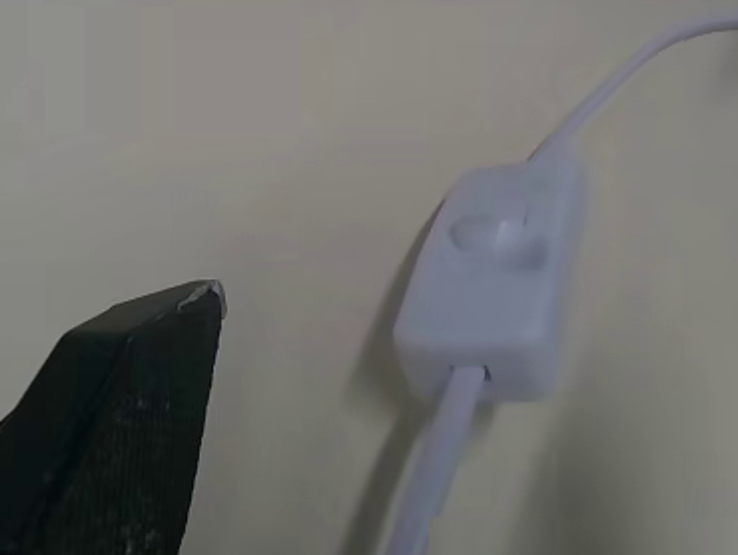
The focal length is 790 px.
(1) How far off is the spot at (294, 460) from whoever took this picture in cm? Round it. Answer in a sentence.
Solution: From the lens, the spot at (294, 460) is about 13cm away.
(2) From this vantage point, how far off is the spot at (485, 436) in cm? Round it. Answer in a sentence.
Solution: From where the picture was taken, the spot at (485, 436) is about 14cm away.
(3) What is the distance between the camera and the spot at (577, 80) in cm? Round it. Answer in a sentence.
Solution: The depth of the spot at (577, 80) is 20cm.
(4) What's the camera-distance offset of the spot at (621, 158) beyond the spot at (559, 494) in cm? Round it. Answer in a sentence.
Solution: The extra depth of the spot at (621, 158) over the spot at (559, 494) is 5cm.
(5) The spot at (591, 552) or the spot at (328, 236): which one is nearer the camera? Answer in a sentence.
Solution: Looking at the spot at (591, 552) and the spot at (328, 236), the camera sits closer to the spot at (591, 552).
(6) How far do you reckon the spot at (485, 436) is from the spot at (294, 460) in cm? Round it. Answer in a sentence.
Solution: The real-world distance between the spot at (485, 436) and the spot at (294, 460) is approximately 3cm.
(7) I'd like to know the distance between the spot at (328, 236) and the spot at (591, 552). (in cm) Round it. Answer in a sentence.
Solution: Going straight from the spot at (328, 236) to the spot at (591, 552) covers 8cm.
